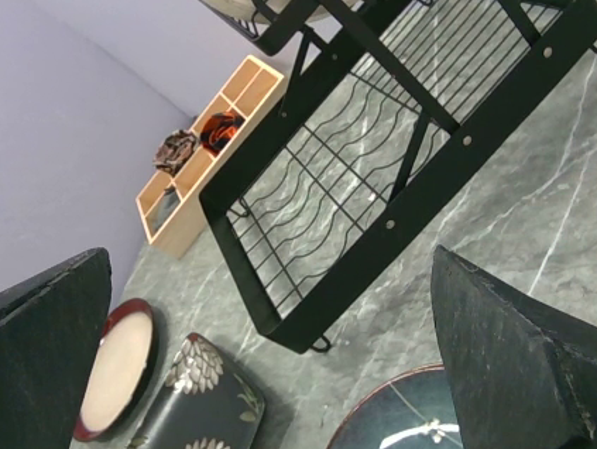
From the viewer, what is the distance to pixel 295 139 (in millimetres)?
742

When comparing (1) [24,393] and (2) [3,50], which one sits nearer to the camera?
(1) [24,393]

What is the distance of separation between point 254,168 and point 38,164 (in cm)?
41.9

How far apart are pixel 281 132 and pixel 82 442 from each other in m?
0.493

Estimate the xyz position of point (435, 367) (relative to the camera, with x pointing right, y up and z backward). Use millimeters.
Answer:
(99, -103, -410)

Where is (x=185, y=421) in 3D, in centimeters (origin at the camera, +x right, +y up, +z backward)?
(-12.4, -21.5, -61.6)

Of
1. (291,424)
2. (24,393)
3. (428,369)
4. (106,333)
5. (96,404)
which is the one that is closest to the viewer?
(24,393)

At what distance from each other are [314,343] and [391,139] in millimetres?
244

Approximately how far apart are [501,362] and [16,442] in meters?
0.088

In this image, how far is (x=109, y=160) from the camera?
0.984m

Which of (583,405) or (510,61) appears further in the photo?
(510,61)

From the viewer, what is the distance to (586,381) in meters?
0.071

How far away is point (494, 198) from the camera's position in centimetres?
48.3

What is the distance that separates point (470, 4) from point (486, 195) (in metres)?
0.272

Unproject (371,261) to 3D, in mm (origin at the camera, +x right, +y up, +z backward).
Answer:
(63, -32, -483)

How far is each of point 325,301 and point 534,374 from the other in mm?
405

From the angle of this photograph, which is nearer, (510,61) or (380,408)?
(380,408)

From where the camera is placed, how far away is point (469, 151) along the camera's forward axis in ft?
1.523

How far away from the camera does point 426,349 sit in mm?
460

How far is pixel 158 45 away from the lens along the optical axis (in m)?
0.952

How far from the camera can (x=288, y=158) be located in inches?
28.92

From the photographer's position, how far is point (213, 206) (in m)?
0.712

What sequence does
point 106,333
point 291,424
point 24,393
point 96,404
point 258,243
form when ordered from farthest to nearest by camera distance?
point 106,333, point 96,404, point 258,243, point 291,424, point 24,393
